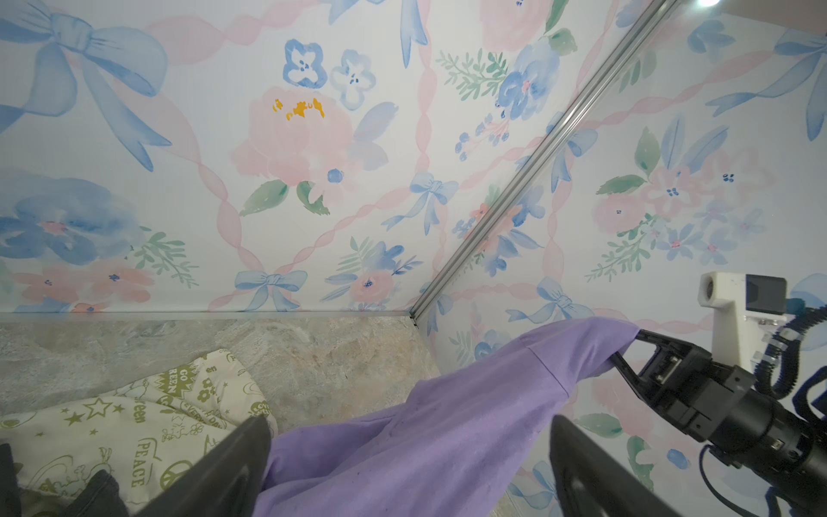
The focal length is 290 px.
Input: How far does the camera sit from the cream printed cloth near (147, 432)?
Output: 37.0 centimetres
